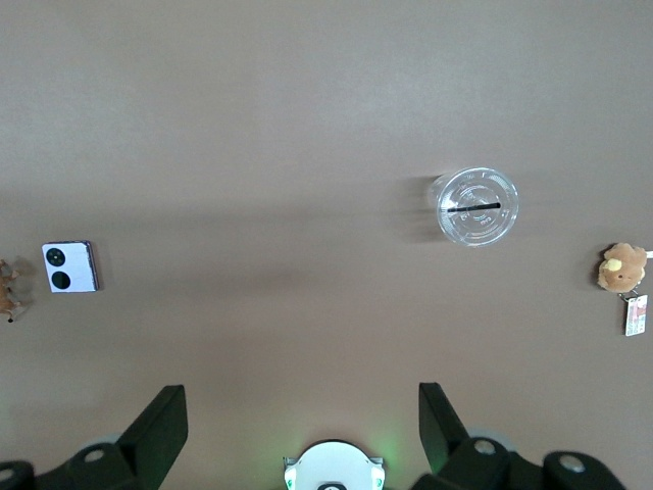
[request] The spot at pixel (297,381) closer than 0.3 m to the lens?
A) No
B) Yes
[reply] A
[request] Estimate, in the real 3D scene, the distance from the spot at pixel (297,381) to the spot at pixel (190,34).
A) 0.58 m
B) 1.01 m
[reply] A
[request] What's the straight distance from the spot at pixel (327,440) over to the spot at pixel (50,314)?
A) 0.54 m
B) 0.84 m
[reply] A
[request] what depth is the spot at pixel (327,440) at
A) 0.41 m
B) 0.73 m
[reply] B
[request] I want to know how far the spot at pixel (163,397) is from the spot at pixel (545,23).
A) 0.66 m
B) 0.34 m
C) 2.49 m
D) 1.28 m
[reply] A
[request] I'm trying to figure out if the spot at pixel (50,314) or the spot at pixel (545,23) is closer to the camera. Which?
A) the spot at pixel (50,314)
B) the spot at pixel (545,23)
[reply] B
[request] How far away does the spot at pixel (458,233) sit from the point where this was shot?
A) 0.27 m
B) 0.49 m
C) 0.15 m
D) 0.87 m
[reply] B
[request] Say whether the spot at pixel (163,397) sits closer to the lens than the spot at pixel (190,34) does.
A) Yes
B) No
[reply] A
